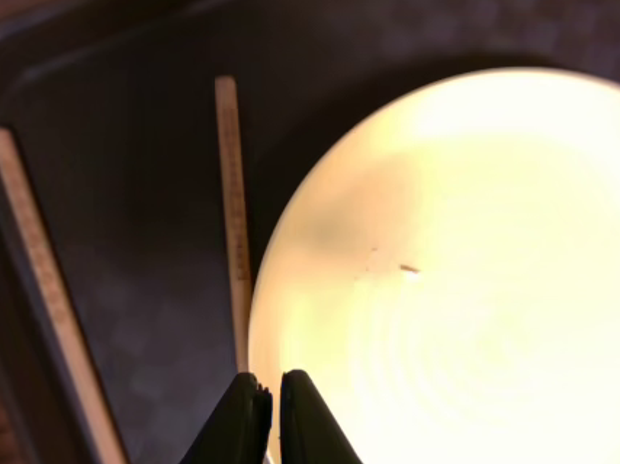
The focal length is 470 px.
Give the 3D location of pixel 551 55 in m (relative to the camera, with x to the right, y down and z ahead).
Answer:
(0.089, -0.066, 0.184)

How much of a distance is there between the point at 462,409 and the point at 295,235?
8.6 cm

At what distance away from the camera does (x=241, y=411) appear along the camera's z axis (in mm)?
77

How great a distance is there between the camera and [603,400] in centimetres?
17.9

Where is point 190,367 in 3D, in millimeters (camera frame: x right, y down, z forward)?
(-43, 48, 165)

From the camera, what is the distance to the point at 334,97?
17.4 centimetres

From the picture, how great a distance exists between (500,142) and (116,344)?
153 millimetres

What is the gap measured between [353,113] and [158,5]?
0.268ft

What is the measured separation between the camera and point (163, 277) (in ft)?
0.540

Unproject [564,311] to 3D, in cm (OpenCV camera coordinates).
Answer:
(9.0, 2.8, 17.6)

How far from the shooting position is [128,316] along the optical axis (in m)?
0.162

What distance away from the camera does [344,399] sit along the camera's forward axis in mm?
167

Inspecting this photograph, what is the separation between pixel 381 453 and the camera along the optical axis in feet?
0.553

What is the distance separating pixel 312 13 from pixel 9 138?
0.119 m

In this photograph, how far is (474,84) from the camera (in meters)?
0.170

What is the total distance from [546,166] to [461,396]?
0.287 ft

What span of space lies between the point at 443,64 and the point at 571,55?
4.9 cm

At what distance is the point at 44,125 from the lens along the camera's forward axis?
0.161 meters
